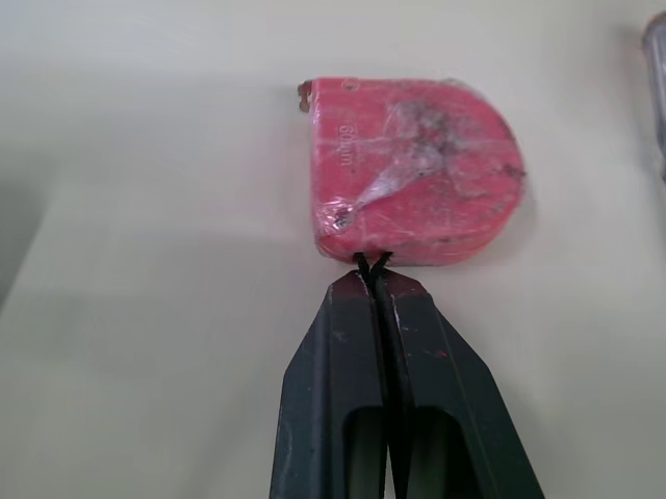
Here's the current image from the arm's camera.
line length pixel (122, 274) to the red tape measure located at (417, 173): 76 millimeters
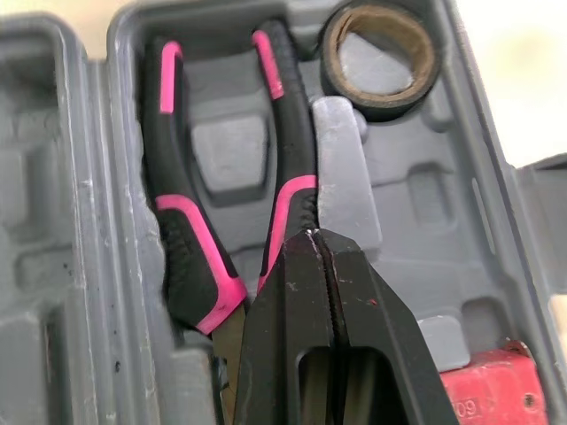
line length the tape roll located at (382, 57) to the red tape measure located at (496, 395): 112 millimeters
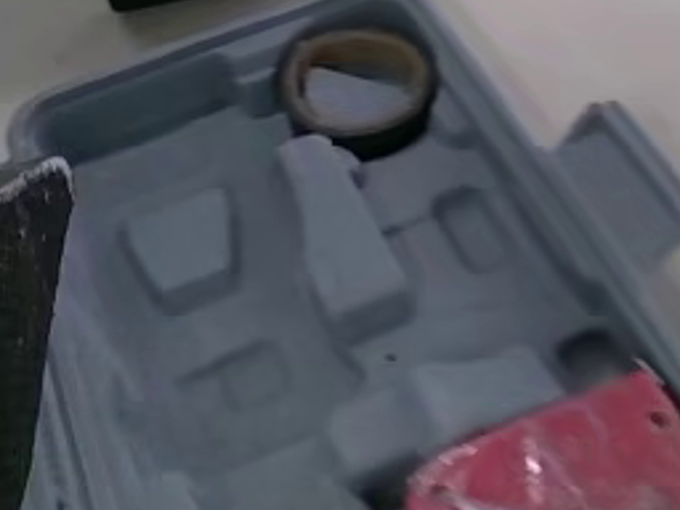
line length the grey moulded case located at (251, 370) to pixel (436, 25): 107 millimeters
